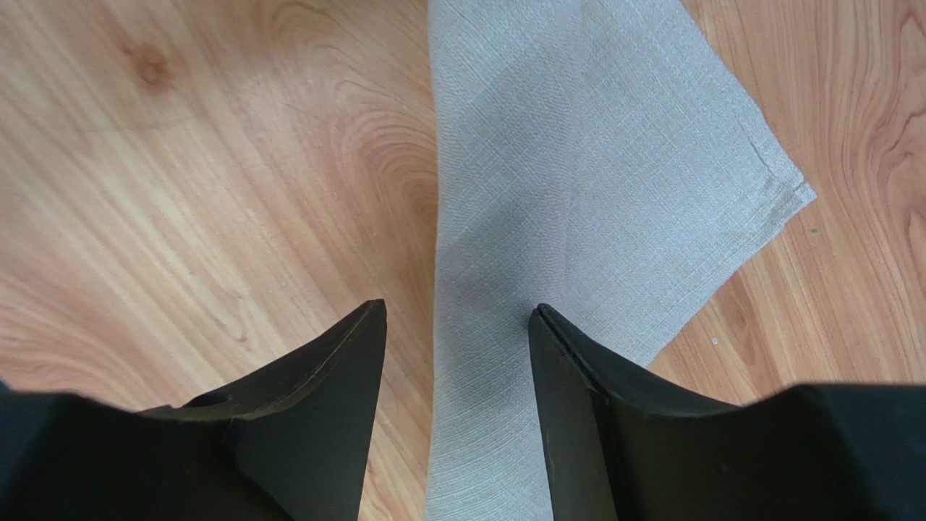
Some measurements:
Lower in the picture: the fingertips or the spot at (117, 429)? the spot at (117, 429)
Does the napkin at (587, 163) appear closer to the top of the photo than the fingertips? yes
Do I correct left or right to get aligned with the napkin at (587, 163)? right
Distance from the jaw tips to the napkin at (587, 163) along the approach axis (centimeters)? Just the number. 6.3
